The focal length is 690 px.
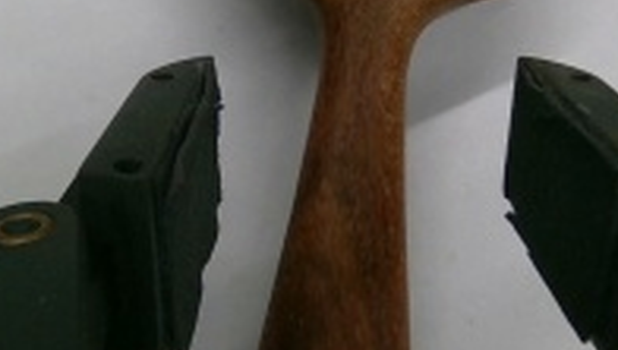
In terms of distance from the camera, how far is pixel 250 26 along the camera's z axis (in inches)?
6.30

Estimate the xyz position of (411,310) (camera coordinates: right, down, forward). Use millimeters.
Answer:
(21, 28, 146)

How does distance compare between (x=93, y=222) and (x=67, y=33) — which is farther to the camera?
(x=67, y=33)

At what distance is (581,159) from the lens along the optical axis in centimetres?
8.4

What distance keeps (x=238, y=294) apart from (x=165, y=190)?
7.1 cm

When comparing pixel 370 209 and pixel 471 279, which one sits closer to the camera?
pixel 370 209

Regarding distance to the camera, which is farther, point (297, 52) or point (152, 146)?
point (297, 52)

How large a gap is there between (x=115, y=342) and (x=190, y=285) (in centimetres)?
1.1

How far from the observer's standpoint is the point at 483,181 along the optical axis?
155 mm

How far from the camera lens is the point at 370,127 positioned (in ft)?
0.413

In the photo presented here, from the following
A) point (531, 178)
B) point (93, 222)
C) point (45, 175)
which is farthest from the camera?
point (45, 175)

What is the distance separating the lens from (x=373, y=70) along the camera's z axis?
12.7cm

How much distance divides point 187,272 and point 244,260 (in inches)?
2.41

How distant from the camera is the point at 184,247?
0.270ft

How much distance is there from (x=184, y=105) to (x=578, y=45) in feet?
0.377

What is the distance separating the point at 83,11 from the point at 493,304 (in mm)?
113

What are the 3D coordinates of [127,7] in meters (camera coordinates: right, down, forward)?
(-0.043, -0.039, 0.159)

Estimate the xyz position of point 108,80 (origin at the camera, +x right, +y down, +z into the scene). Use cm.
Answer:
(-4.5, -2.1, 15.4)

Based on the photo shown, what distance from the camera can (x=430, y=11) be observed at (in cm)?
13.3

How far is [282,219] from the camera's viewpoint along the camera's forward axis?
0.487 ft

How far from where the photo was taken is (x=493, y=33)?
0.541ft

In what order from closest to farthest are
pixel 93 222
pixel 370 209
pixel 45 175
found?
pixel 93 222 → pixel 370 209 → pixel 45 175

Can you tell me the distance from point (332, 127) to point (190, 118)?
41 mm
